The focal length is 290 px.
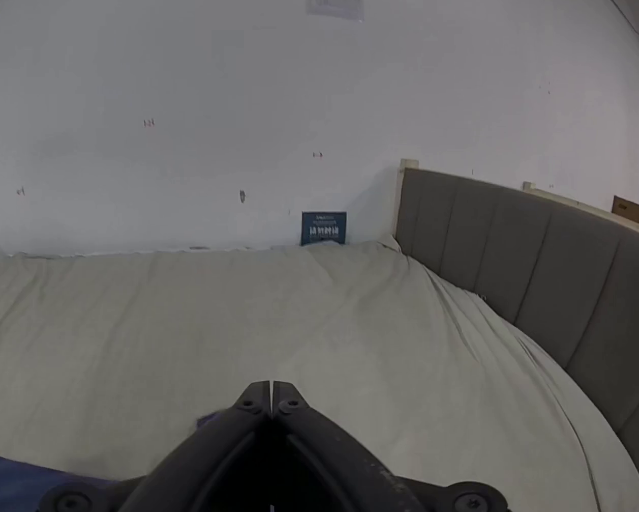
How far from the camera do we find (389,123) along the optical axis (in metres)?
1.031

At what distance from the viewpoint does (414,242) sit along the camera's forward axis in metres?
0.924

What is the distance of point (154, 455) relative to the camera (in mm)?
250

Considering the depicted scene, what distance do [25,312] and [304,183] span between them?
3.150ft

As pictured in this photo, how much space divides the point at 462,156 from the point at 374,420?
1.181m

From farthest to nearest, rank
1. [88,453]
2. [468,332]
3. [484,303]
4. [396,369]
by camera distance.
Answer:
[484,303] → [468,332] → [396,369] → [88,453]

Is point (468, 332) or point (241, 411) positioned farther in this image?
point (468, 332)

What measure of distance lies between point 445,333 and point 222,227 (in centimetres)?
81.2

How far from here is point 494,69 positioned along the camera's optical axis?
1043 mm

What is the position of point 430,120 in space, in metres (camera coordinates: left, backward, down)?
(-0.470, -1.063, -0.547)

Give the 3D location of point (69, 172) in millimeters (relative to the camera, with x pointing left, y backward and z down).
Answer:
(918, -771, -322)

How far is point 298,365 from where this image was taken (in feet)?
1.434

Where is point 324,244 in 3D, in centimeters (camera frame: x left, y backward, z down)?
(-2.0, -109.4, -4.5)

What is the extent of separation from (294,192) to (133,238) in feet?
2.076

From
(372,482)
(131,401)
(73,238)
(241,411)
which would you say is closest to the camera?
(372,482)

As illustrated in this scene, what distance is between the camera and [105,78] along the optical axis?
70.0cm

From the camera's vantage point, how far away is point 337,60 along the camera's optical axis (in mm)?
903

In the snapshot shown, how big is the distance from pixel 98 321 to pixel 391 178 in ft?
3.521

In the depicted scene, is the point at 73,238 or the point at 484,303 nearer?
the point at 484,303

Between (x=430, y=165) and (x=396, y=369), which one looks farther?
(x=430, y=165)

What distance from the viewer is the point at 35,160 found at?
0.703m

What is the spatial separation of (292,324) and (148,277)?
1.459 feet

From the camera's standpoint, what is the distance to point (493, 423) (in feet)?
1.074
